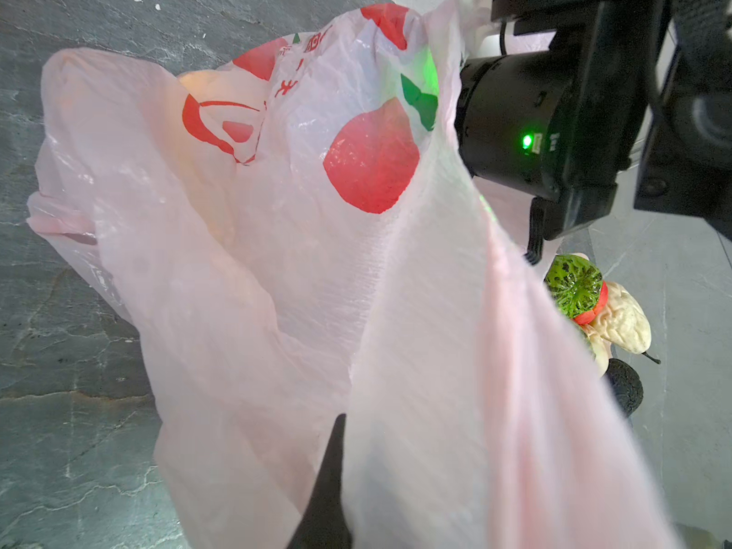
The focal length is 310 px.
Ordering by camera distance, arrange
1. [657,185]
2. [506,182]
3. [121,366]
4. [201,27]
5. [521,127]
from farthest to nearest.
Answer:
[201,27]
[121,366]
[506,182]
[521,127]
[657,185]

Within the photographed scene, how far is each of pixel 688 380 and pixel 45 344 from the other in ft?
2.860

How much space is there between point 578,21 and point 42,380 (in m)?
0.266

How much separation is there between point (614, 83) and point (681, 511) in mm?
769

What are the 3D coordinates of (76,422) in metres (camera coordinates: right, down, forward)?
(-0.145, 0.069, 0.152)

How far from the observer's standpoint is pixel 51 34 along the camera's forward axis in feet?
0.586

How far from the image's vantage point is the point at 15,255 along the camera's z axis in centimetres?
15.0

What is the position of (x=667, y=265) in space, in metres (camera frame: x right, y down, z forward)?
(0.608, -0.019, 0.642)

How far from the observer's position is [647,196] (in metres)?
0.106

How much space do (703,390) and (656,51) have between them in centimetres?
73.6

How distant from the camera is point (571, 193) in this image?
12.6cm

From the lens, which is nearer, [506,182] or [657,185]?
[657,185]

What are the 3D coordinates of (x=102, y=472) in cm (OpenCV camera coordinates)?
(-13.2, 9.3, 15.3)

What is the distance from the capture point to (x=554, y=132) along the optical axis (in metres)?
0.115

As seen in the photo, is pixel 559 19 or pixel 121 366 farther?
pixel 121 366

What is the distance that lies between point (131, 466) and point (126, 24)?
0.886ft

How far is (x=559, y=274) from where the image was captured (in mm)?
341

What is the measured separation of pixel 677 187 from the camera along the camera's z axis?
99 millimetres

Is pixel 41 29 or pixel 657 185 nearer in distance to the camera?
pixel 657 185

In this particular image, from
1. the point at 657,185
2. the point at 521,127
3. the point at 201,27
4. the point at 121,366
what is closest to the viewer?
the point at 657,185

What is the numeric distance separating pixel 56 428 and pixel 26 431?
11 mm

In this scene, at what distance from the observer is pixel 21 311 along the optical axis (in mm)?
148

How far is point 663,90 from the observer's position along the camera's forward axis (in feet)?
0.295
